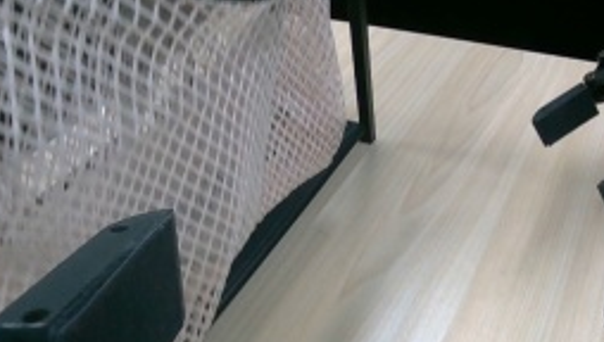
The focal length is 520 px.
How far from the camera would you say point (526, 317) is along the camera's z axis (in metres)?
0.297

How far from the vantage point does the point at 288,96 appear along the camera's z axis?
0.289m

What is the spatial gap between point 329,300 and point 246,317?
5.4 centimetres

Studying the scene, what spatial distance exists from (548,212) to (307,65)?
20.7cm

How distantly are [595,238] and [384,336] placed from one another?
0.540ft

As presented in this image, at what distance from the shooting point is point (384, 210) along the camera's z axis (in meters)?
0.383

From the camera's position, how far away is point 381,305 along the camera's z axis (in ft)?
1.049

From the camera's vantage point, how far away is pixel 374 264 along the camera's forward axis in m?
0.345

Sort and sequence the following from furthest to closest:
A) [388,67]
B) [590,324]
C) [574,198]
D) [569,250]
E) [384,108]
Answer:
[388,67] > [384,108] > [574,198] > [569,250] > [590,324]

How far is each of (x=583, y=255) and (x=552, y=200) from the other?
2.15 inches

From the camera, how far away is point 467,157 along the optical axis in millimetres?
416

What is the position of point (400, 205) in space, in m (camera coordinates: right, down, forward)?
(0.075, 0.026, 0.385)

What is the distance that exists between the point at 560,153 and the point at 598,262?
0.381ft

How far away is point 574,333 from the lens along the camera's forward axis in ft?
0.933

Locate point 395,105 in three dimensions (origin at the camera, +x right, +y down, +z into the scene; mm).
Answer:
(90, -62, 487)

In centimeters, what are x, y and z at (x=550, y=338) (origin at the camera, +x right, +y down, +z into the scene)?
(14.6, 9.8, 28.4)

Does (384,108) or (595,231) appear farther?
(384,108)

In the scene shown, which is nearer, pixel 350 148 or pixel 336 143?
pixel 336 143

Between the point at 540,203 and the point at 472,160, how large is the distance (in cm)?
6.8

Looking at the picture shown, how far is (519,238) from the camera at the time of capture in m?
0.344

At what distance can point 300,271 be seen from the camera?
0.350 m

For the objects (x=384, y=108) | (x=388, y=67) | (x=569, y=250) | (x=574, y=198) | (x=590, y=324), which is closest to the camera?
(x=590, y=324)
